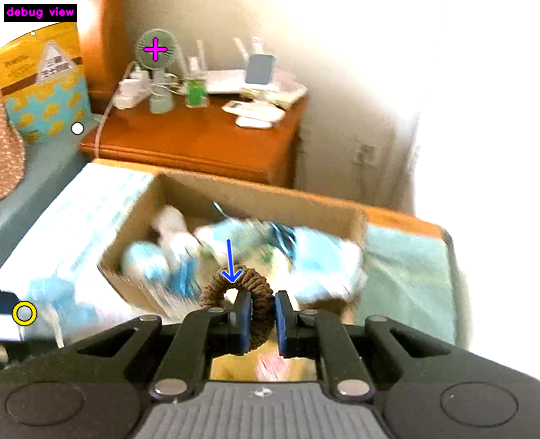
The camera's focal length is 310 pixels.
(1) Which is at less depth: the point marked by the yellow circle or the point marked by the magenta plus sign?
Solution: The point marked by the yellow circle
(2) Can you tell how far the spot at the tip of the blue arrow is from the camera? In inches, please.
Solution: Roughly 5.3 inches
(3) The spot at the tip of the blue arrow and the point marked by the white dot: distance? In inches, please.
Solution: Roughly 32.4 inches
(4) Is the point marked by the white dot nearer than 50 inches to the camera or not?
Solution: Yep
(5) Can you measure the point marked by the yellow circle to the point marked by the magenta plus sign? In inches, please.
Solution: Roughly 26.8 inches
